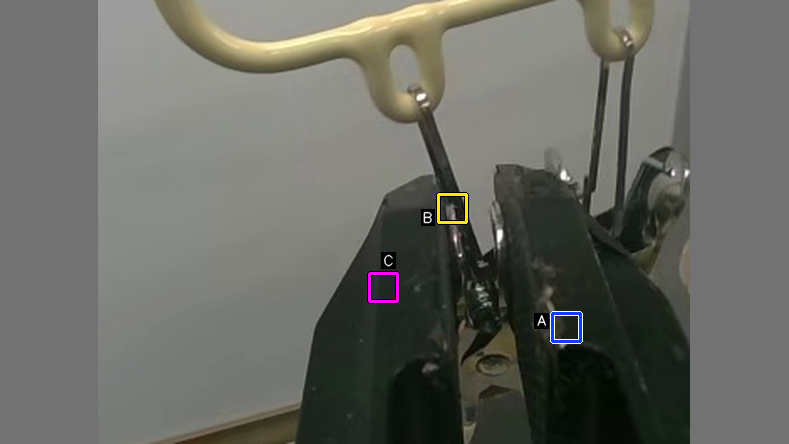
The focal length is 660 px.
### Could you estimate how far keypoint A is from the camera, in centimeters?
6.7 cm

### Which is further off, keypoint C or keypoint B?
Keypoint B

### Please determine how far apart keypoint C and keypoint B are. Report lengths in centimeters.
2.5 cm

